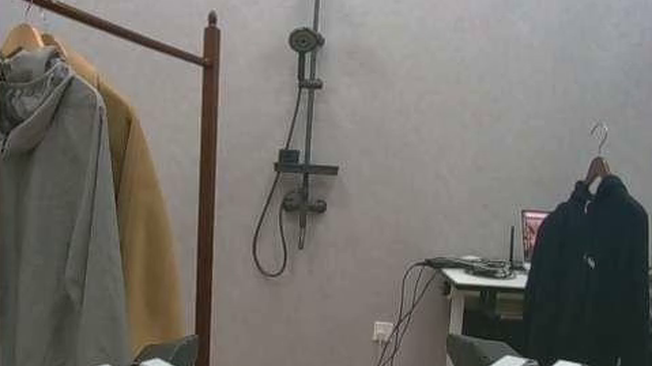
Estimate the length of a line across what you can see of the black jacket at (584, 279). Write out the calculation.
Physical size ≈ 31.5 cm
Edge pixels: (528, 279), (647, 279)
Apparent size = 647 - 528 = 119 px
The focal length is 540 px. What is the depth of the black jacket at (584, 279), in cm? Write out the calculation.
Depth = focal length * physical size / apparent size = 540 * 31.5 / 119 = 142.9 cm
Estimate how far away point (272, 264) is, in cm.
241.4
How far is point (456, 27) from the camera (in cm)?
228.0
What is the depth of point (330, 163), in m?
2.360
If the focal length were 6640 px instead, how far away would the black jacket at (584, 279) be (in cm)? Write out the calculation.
Depth = focal length * physical size / apparent size = 6640 * 31.5 / 119 = 1757.6 cm
